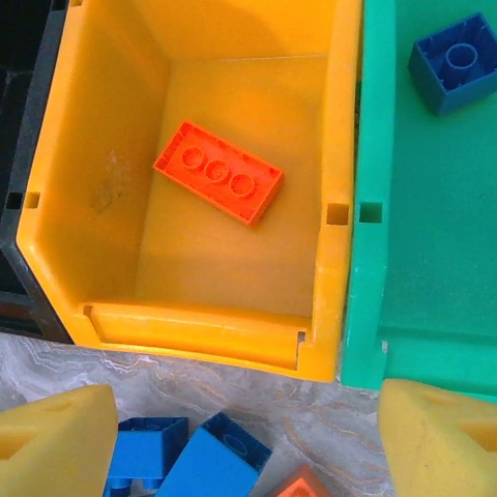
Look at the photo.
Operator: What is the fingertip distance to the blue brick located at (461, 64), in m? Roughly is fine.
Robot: about 0.18 m
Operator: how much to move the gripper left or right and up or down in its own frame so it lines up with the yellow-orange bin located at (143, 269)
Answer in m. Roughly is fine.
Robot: 0.05 m to the left, 0.03 m down
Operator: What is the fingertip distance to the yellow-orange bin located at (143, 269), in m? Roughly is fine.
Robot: about 0.14 m
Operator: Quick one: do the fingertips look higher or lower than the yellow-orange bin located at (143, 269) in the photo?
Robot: lower
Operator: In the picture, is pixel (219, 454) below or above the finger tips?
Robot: below
